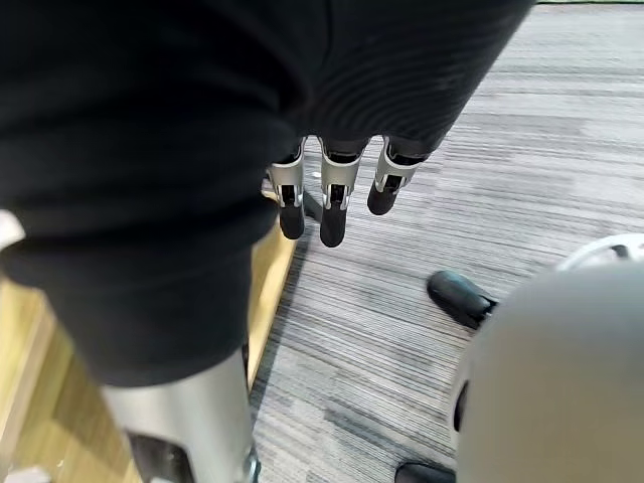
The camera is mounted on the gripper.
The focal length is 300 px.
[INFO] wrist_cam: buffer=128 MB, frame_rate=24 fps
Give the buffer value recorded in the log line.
128 MB
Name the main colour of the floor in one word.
Grey
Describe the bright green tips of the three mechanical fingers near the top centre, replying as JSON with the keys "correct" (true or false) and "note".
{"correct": false, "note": "The fingertips are black, not bright green."}
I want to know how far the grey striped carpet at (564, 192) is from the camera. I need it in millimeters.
498mm.
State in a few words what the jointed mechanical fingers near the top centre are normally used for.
Gripping and holding objects
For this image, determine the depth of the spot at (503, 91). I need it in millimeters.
565mm.
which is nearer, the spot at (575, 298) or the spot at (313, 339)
The spot at (575, 298).
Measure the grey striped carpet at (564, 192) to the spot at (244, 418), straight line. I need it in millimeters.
619mm.
